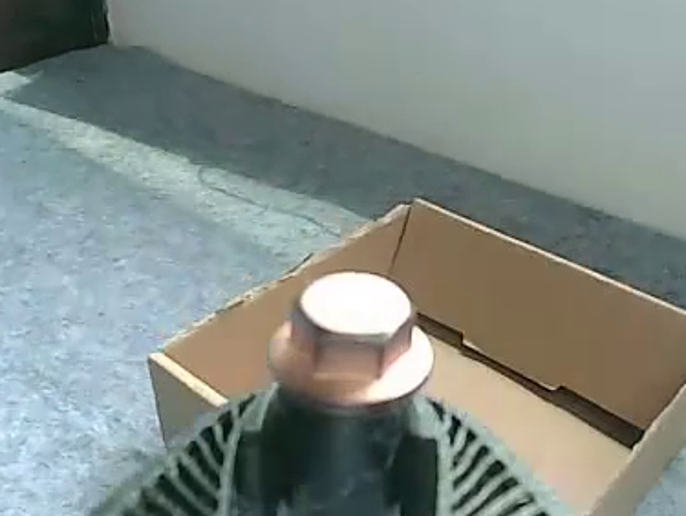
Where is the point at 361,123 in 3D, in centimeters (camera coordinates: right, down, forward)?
(1.3, -9.6, 58.7)

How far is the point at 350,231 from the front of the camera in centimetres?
46.8

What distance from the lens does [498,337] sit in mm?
360

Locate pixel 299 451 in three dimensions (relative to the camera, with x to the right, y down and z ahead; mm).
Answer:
(-6, 26, 110)

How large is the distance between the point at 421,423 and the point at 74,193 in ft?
1.427

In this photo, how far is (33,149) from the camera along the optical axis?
1.845 feet

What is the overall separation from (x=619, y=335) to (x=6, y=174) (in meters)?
0.390

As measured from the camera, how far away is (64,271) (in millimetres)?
437

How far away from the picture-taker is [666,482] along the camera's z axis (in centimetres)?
31.0

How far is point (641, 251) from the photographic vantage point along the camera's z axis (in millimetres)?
445

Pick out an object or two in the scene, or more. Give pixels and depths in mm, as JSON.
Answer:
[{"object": "copper bolt", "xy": [353, 335], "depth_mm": 104}, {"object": "cardboard box", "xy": [518, 335], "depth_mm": 353}, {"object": "dark sleeve", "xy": [333, 491], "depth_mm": 110}, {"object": "wall", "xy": [608, 13], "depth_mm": 434}]

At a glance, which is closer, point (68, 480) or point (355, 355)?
point (355, 355)

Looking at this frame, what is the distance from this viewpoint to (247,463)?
10.9 cm

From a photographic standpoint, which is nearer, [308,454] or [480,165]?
[308,454]

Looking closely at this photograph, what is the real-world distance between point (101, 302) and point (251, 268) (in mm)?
76

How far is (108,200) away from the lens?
50.1 centimetres

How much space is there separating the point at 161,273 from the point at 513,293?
186 millimetres

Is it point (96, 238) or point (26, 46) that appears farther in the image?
point (26, 46)
